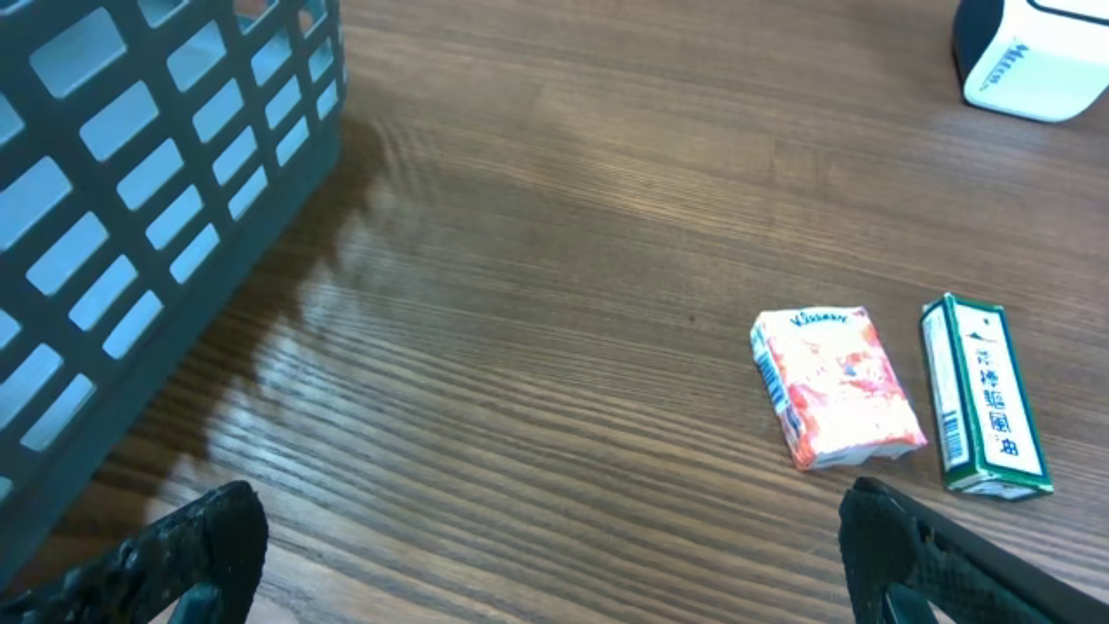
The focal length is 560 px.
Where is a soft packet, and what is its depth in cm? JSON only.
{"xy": [834, 385], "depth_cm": 24.6}
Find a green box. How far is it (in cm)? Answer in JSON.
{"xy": [981, 416], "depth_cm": 24.7}
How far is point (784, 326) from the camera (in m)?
0.27
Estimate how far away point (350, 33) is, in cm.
39.9
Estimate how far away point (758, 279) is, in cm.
31.1
